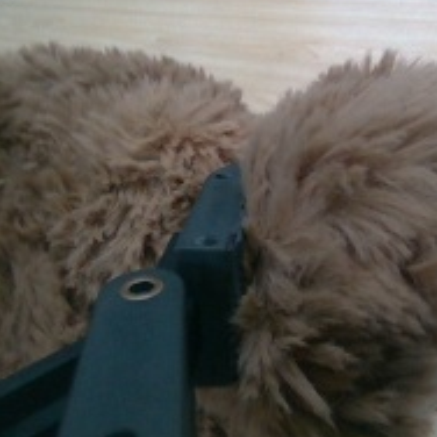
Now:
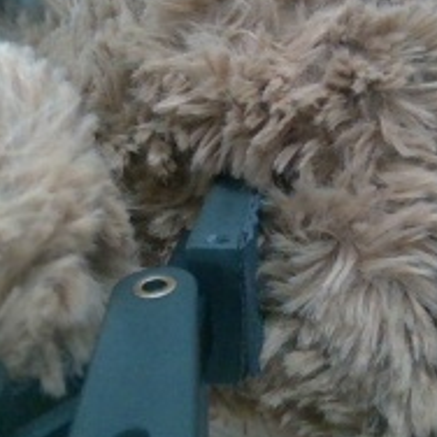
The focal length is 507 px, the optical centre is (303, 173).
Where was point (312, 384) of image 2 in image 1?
hidden
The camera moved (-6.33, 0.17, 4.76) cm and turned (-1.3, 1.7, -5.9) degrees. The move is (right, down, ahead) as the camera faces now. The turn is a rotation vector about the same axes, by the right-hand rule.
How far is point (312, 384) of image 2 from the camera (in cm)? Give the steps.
In image 1: hidden, so can't triangulate
Depth by eye ≈ 8.0 cm
